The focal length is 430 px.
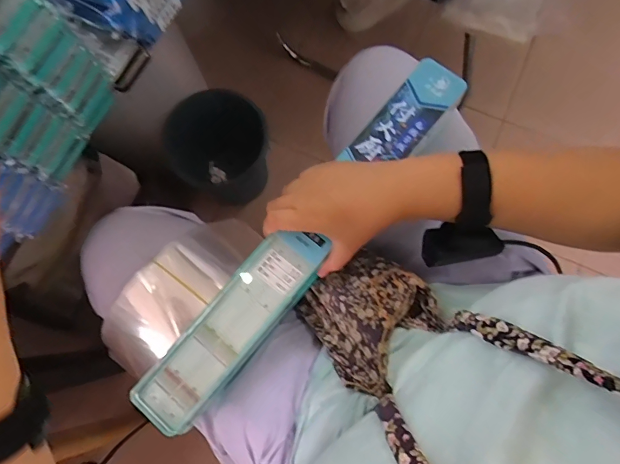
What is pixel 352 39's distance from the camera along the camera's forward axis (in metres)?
1.132

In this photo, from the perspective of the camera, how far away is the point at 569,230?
0.354 metres

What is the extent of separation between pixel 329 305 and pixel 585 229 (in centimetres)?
23.1

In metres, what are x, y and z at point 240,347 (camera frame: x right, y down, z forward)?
(-0.066, 0.109, 0.402)

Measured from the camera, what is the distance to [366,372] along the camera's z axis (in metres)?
0.368

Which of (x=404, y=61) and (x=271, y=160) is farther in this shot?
(x=271, y=160)

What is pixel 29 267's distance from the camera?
0.873 meters

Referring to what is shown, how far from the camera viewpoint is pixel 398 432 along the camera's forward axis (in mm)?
236

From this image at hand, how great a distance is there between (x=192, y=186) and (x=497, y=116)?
0.756 meters

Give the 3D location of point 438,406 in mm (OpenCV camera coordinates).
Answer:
(71, 96, 235)

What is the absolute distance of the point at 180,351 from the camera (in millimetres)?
401

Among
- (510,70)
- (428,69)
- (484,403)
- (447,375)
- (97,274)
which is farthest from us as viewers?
(510,70)

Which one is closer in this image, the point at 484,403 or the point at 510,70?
the point at 484,403

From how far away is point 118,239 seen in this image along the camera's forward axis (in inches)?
19.35

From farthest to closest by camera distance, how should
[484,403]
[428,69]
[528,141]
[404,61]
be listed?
[528,141], [404,61], [428,69], [484,403]

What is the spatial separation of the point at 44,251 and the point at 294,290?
0.712 meters

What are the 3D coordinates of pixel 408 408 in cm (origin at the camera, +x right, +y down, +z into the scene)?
(5.8, 10.4, 25.2)

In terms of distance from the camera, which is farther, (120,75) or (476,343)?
(120,75)

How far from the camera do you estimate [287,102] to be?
1211mm

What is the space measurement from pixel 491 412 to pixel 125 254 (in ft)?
1.354

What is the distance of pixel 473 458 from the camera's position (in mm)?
198

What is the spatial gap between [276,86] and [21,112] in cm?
90.6

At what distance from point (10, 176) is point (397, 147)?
1.160 ft
